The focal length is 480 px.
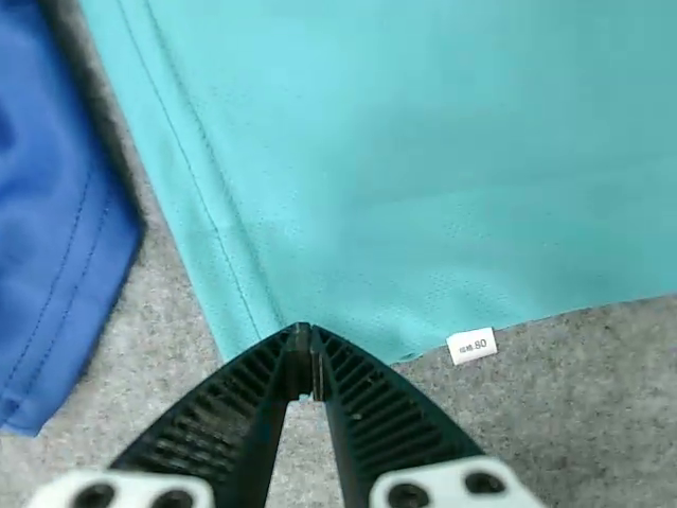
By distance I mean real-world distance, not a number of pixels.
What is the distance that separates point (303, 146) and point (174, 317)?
69 mm

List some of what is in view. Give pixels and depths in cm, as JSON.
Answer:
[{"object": "small white label", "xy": [471, 347], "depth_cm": 15.9}]

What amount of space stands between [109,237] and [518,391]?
13.9 cm

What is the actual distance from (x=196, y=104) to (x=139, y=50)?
0.019 metres

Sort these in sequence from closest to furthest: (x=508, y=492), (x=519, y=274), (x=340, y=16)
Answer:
(x=508, y=492), (x=340, y=16), (x=519, y=274)

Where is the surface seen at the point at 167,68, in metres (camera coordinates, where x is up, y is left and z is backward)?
(0.049, 0.045, -0.128)

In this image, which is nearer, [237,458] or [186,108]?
[237,458]

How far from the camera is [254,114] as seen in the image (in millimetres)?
132

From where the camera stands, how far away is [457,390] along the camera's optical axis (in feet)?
0.542

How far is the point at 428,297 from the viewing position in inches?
5.92

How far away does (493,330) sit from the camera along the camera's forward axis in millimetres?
157

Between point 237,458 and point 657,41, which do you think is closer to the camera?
point 237,458

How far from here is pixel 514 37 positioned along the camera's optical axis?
0.410 ft

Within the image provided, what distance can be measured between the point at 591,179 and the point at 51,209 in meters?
0.151

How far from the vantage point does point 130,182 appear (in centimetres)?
13.8

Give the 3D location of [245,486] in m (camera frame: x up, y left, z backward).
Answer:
(-0.039, 0.016, -0.081)

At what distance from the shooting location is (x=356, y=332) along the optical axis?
0.154 m

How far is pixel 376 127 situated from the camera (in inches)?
5.23
